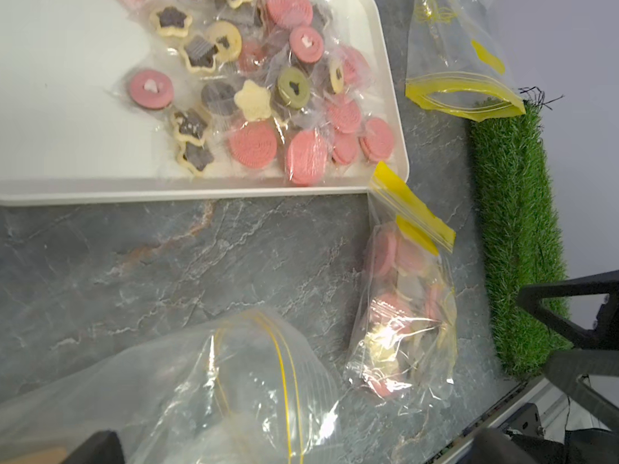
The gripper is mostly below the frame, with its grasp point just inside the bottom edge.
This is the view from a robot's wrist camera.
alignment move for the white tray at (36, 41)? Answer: 162 millimeters to the left, then 83 millimeters up
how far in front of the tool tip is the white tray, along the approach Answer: 211 millimeters
